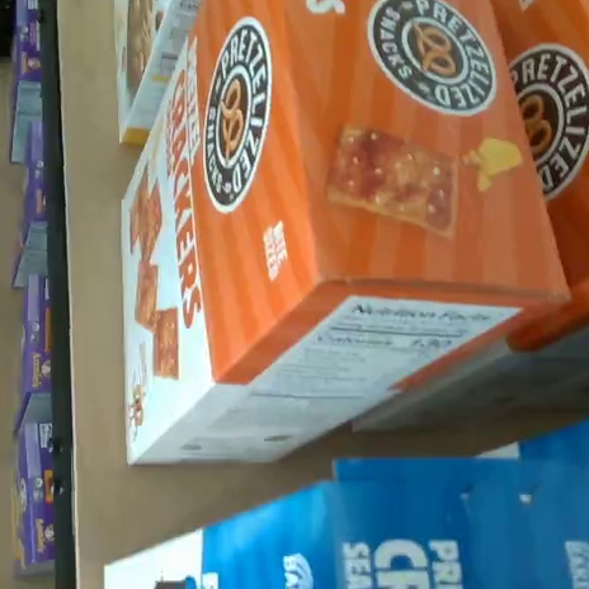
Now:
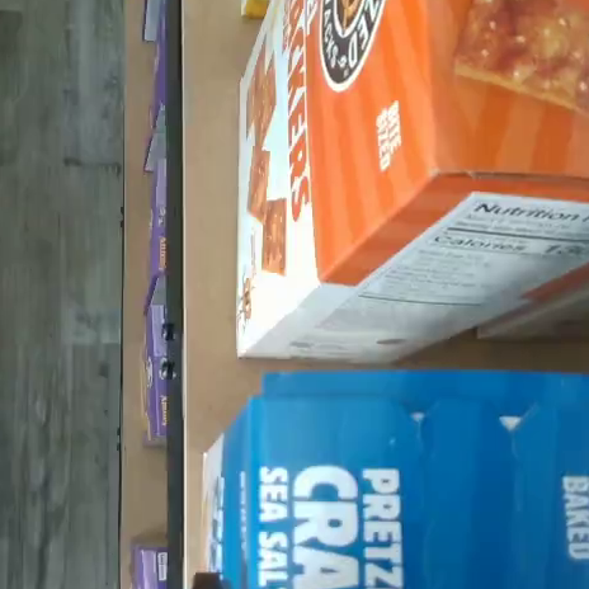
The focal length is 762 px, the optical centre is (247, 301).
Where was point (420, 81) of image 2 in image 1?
[300, 205]
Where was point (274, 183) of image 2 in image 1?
[164, 294]
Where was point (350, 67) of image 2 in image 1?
[236, 192]
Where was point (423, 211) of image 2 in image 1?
[309, 313]
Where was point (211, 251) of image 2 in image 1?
[99, 362]
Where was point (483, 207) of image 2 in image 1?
[358, 308]
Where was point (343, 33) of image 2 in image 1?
[226, 164]
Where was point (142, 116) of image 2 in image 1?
[10, 234]
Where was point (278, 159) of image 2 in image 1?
[167, 272]
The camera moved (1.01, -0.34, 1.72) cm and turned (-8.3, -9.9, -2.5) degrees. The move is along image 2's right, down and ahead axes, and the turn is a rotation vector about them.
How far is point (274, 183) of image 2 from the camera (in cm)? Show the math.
Match in image 1: (164, 294)
Lens distortion: small
Without the rotation = (164, 294) rotated by (8.3, 9.9, 2.5) degrees = (299, 182)
Shift in x = 299 − 274 = 25 px
Pixels from centre = 299 − 247 = 52 px
Depth = (focal length × move right − pixels from centre × move ahead) / shift = (762 × 1.01 − 52 × 1.72) / 25 = (769.62 − 89.44) / 25 = 680.18 / 25 = 27.2 cm
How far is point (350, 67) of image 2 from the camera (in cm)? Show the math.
Match in image 1: (236, 192)
Lens distortion: small
Without the rotation = (236, 192) rotated by (8.3, 9.9, 2.5) degrees = (378, 76)
Shift in x = 378 − 350 = 28 px
Pixels from centre = 378 − 247 = 131 px
Depth = (focal length × move right − pixels from centre × move ahead) / shift = (762 × 1.01 − 131 × 1.72) / 28 = (769.62 − 225.32) / 28 = 544.3 / 28 = 19.4 cm
